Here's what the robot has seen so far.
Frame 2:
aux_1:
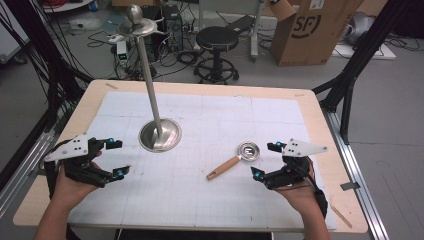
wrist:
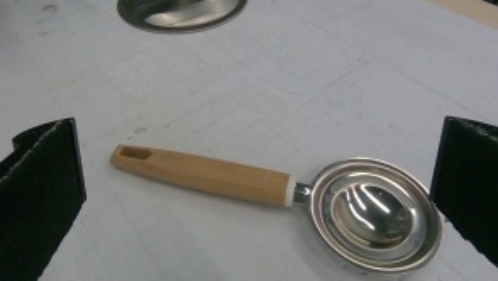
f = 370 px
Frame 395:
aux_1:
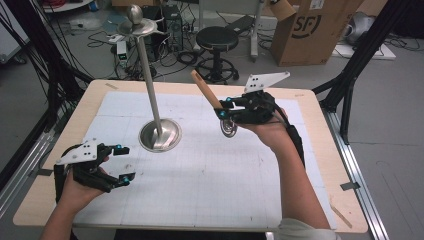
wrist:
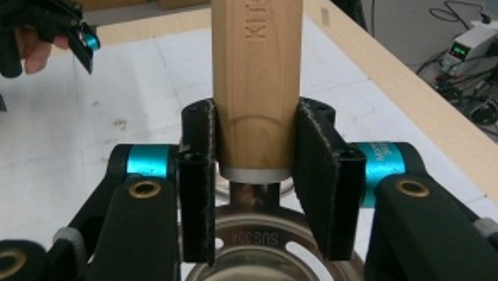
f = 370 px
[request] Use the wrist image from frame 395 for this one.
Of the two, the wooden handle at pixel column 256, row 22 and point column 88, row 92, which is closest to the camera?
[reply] The wooden handle at pixel column 256, row 22 is nearer the lens.
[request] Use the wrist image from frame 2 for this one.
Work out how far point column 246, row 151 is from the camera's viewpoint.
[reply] Somewhere near 25.8cm.
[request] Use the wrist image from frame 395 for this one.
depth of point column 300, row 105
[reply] I'd say 10.0cm.
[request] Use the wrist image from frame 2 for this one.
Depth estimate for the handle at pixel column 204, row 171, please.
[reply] The handle at pixel column 204, row 171 sits about 22.6cm away.
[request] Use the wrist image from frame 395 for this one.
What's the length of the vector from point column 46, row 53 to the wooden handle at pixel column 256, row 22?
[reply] Estimated: 33.6cm.
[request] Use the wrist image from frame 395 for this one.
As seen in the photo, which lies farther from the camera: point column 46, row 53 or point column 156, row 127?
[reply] Point column 156, row 127 is further away.
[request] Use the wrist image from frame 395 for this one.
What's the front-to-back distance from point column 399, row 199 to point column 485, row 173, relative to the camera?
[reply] I'd say 35.4cm.
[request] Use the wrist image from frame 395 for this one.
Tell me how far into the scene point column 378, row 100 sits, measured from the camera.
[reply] Close to 48.2cm.
